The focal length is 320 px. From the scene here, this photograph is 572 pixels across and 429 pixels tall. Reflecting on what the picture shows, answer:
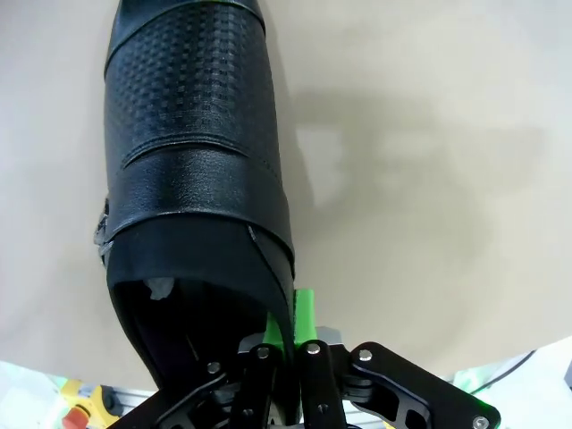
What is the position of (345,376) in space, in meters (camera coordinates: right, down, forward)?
(0.018, 0.050, 0.094)

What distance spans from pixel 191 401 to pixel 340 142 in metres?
0.141

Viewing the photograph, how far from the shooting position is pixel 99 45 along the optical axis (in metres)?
0.157

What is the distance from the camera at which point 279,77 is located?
161 millimetres

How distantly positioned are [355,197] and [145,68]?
125mm

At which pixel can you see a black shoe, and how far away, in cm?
(192, 171), 9.4 cm

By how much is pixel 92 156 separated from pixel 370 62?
17.6cm

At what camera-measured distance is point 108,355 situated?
0.222 metres

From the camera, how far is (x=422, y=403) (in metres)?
0.074

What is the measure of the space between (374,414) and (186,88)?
128 mm

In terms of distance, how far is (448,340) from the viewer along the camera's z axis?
203mm

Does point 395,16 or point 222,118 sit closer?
point 222,118

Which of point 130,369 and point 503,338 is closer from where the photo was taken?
point 503,338

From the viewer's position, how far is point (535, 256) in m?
0.182

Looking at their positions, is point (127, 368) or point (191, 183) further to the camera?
point (127, 368)

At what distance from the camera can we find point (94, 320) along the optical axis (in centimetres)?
21.3

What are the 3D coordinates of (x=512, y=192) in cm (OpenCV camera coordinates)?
(14.3, -1.8, 17.1)

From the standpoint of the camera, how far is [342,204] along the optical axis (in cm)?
17.9
